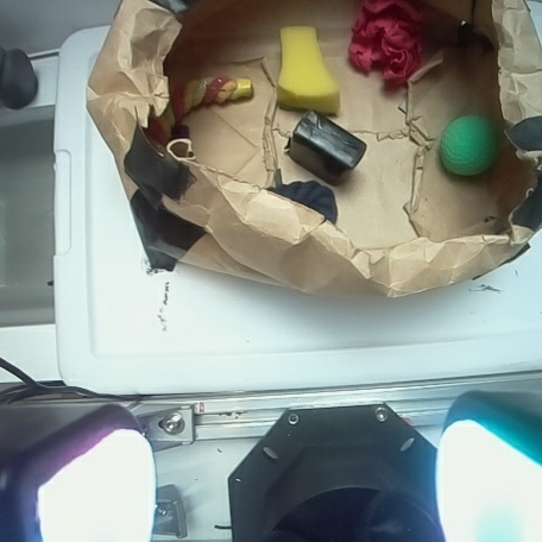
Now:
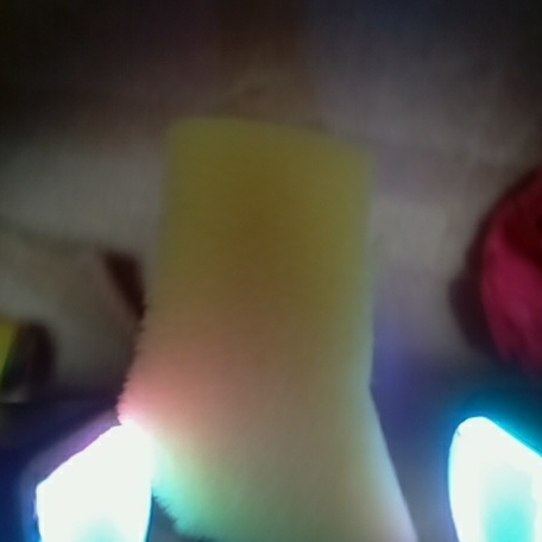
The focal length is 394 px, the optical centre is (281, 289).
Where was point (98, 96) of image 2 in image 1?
[251, 34]
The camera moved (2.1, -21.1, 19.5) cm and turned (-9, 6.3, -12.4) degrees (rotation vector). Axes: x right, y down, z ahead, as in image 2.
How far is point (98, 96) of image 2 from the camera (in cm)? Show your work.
In image 1: (251, 34)
Lens distortion: too large to triangulate
Depth ≈ 5.7 cm
